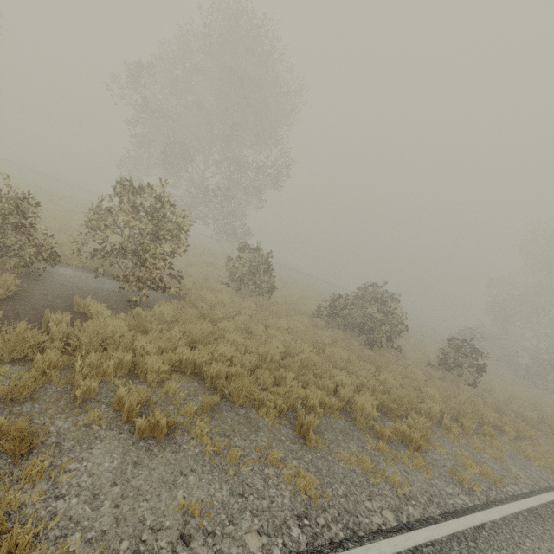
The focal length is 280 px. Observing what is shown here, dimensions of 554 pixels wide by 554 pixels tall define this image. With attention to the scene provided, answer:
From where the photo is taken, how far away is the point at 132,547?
2.62 meters

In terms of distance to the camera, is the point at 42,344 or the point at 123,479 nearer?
the point at 123,479

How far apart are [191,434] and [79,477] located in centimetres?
145

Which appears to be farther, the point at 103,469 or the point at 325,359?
the point at 325,359

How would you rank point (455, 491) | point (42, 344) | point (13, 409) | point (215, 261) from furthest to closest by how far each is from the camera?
point (215, 261) > point (455, 491) > point (42, 344) > point (13, 409)

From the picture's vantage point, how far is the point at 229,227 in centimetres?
2600

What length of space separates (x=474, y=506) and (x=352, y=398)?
2.89 meters

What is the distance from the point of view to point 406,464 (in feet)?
18.7

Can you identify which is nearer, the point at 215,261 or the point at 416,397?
the point at 416,397

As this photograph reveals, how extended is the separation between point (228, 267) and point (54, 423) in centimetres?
1173

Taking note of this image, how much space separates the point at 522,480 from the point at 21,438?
10.3 m

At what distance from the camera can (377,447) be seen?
577cm

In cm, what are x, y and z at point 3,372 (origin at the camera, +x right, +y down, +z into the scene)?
(-391, 137, 397)

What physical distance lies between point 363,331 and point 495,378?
11.3m

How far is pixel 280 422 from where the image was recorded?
17.7 feet

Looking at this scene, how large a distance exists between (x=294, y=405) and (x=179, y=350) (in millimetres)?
2811

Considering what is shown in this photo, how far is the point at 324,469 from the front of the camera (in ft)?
15.2

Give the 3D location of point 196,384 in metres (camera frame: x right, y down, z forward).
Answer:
(-1.63, 2.17, 5.59)

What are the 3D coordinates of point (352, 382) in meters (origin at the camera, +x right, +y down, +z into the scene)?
(2.35, 3.26, 8.59)

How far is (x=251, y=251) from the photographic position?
1453 centimetres

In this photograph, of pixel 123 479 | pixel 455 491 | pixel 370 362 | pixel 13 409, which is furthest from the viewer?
pixel 370 362

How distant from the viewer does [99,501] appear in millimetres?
2885

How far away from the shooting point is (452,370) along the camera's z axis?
15.0 meters
